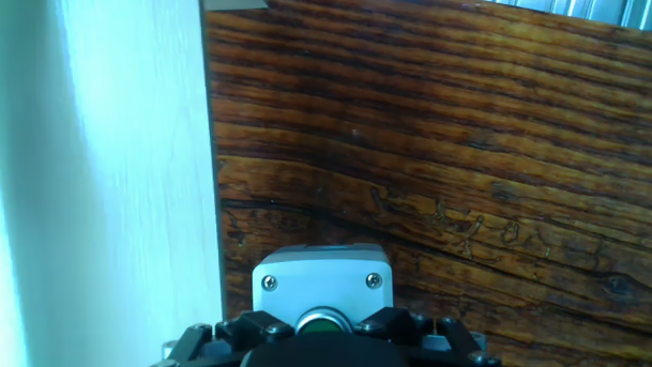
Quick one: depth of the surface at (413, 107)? About 54.2 cm
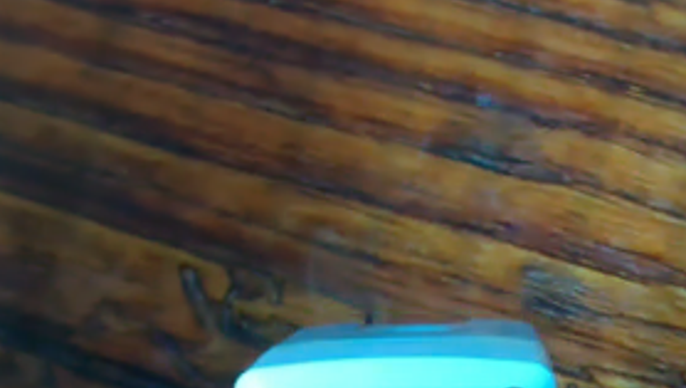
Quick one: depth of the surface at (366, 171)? About 44.2 cm
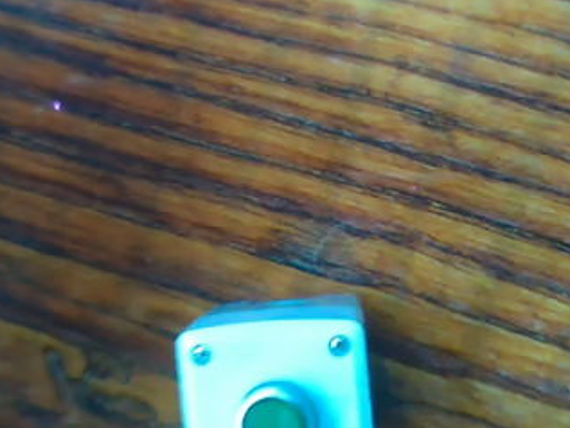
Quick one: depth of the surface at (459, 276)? About 35.8 cm
